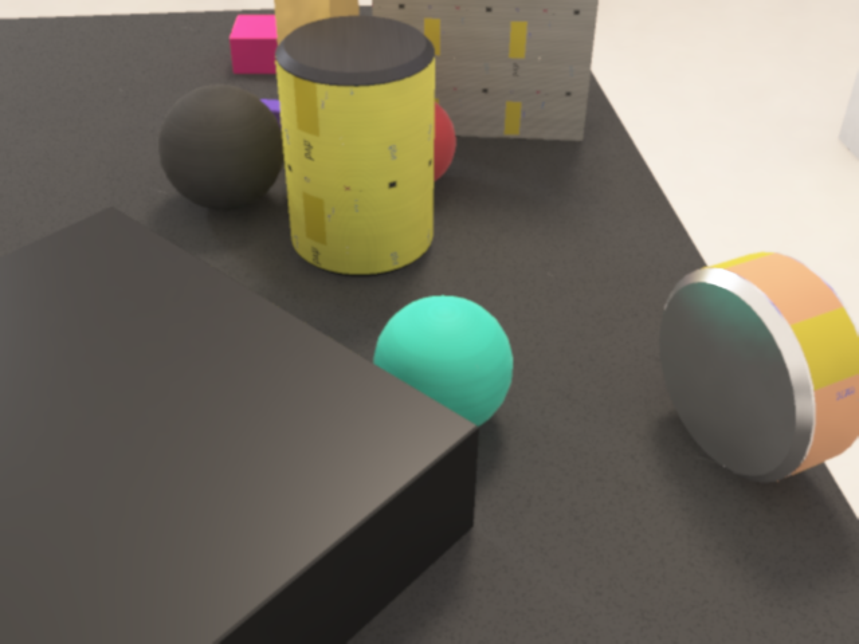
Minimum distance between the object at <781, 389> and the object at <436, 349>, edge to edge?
62 millimeters
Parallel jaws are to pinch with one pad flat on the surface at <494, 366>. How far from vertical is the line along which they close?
63°
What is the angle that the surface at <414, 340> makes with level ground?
36°
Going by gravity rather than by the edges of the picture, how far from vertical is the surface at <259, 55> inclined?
0°
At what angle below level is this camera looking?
38°
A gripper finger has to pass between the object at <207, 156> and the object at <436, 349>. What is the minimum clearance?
148 millimeters
